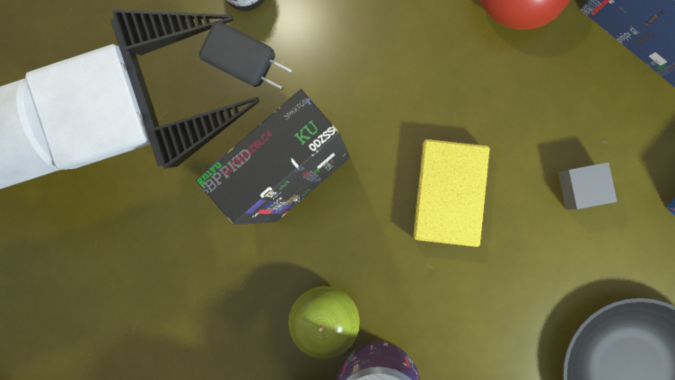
Let me know the depth of the surface at column 322, row 340. [m] -> Around 0.560 m.
Between the cube @ column 587, row 186 and the plug @ column 238, row 55, which is nearer the lens? -> The plug is the nearer one.
What's the depth of the bowl @ column 642, row 357 in this frame, in m? -> Its depth is about 0.595 m.
The sponge @ column 451, row 192 is how far from the camera, in m? -> Roughly 0.588 m from the viewpoint.
Distance of the surface at column 443, row 228 from camera < 1.4 m? Write 1 for yes and 0 for no. -> 1
